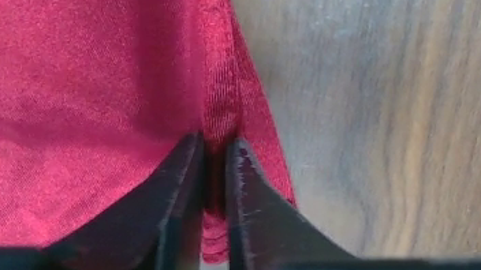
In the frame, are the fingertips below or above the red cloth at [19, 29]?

below

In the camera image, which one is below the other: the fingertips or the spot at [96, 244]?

the spot at [96, 244]

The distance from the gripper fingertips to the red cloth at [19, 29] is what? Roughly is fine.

6 cm

